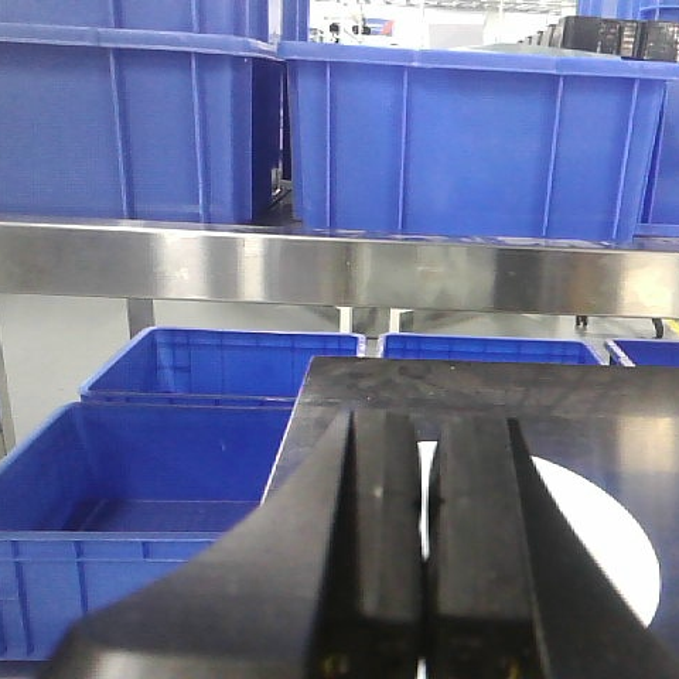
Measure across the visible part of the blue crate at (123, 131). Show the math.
Real span ≈ 15.6 cm
Opposite edges: (120, 217), (128, 30)
Span in the image = sqrt((128 - 120)^2 + (217 - 30)^2) = 187 px
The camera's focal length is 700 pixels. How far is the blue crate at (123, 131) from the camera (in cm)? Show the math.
Depth = focal length * real span / span in the image = 700 * 15.6 / 187 = 58.4 cm
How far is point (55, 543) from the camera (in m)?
0.754
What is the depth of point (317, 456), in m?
0.101
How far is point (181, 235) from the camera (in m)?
0.568
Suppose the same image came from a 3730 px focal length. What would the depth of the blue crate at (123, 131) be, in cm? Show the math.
Depth = focal length * real span / span in the image = 3730 * 15.6 / 187 = 311.2 cm
